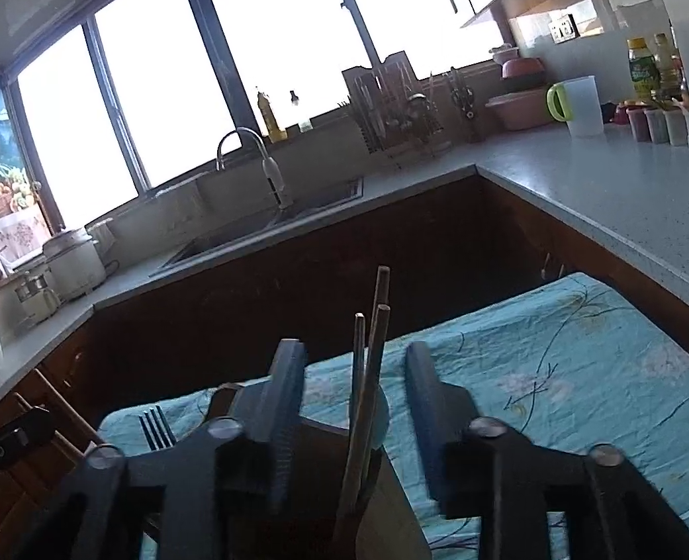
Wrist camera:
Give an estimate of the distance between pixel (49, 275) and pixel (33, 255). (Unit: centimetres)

Straight line: 41.8 centimetres.

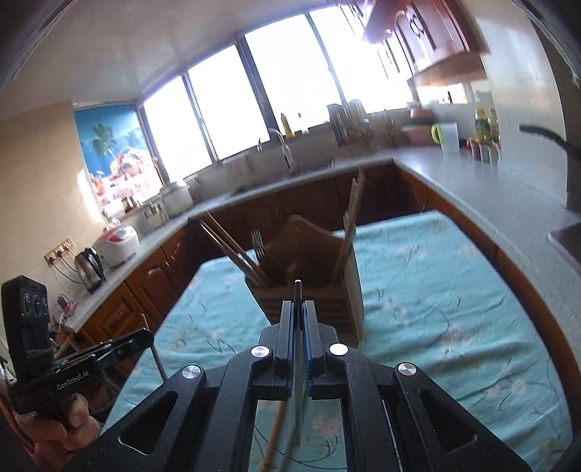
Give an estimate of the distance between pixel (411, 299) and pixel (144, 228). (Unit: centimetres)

Straight line: 197.7 centimetres.

